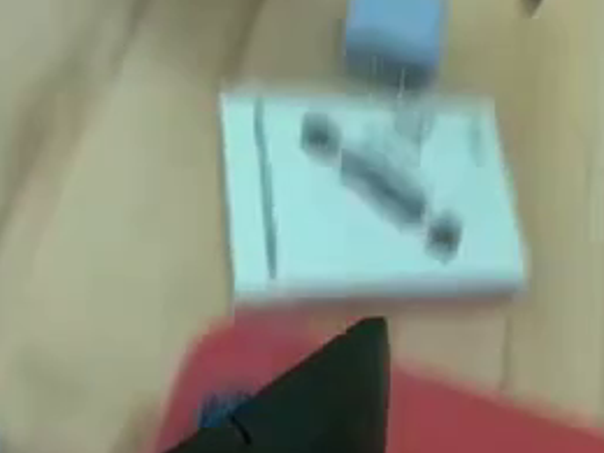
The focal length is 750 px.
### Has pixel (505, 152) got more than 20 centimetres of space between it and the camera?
Yes

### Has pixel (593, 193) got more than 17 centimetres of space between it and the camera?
Yes

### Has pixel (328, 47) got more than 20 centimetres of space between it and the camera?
Yes

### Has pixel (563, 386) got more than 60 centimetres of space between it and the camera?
No

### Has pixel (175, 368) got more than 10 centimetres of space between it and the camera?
Yes

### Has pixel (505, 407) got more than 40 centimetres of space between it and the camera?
No

